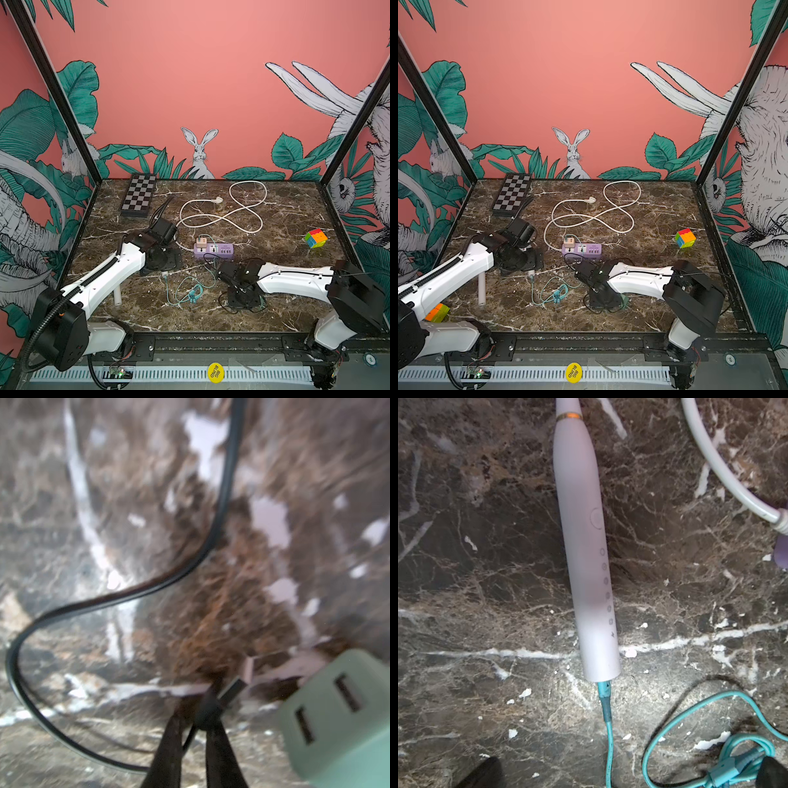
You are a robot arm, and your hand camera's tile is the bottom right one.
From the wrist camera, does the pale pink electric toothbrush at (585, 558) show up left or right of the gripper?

left

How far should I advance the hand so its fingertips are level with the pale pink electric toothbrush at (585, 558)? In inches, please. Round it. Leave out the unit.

3

